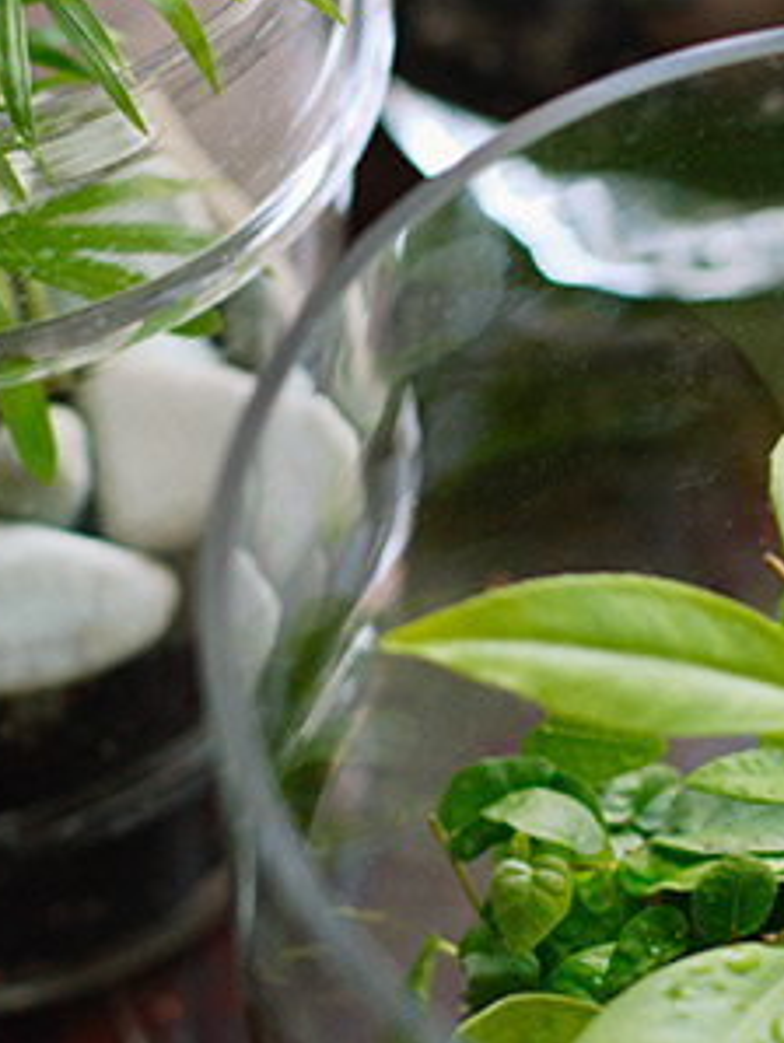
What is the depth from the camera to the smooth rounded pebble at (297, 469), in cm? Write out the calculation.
Opposite edges: (328, 398), (275, 586)
Physical size across the line of sight ≈ 2.9 cm
Apparent size = √((328 - 275)² + (586 - 398)²) = 195 px
Focal length ≈ 2640 px
Distance = focal length × physical size / apparent size = 2640 × 2.9 / 195 = 39.3 cm
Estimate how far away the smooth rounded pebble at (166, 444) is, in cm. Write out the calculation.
Opposite edges: (166, 334), (166, 554)
Physical size across the line of sight ≈ 4.1 cm
Apparent size = 554 - 334 = 220 px
Distance = focal length × physical size / apparent size = 2640 × 4.1 / 220 = 49.2 cm
